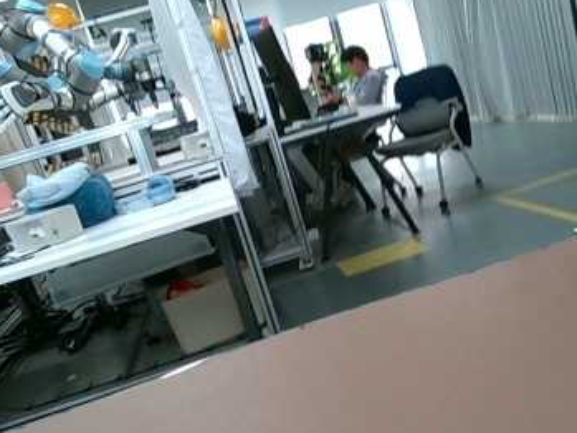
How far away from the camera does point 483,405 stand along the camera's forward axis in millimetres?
374

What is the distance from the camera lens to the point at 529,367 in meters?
0.400

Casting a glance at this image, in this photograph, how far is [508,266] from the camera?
0.577 metres

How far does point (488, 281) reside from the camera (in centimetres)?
55.7

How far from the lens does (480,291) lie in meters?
0.543

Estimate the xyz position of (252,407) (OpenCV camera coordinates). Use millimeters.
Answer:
(-26, 140, 465)

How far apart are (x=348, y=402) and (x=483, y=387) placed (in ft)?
0.302

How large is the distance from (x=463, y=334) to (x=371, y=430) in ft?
0.423

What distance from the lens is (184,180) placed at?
2.174 m

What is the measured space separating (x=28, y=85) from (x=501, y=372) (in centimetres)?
227.6

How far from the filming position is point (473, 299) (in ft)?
1.744

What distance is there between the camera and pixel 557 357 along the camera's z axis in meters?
0.401

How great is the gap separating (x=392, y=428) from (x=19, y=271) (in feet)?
4.411

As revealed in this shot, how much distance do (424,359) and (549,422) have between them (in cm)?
12.7

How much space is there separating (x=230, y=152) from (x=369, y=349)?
1.737 meters

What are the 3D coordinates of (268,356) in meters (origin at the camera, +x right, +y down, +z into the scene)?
(-0.016, 0.120, 0.546)

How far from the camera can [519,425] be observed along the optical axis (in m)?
0.344

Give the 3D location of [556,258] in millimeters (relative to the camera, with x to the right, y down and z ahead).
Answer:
(243, 38, 560)
